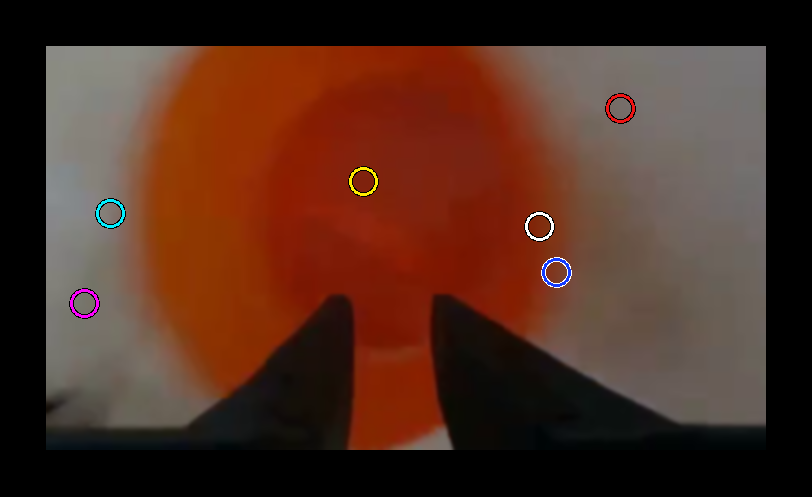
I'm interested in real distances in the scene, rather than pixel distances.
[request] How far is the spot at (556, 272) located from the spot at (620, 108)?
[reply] roughly 5 cm
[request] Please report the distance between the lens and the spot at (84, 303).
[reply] roughly 23 cm
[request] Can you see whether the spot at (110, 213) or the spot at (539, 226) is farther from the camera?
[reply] the spot at (110, 213)
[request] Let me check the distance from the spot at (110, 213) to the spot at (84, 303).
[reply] roughly 5 cm
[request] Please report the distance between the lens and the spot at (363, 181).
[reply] roughly 18 cm
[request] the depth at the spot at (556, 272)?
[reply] roughly 17 cm
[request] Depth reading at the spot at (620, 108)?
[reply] roughly 16 cm
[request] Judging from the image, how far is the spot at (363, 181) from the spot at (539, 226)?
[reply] roughly 6 cm
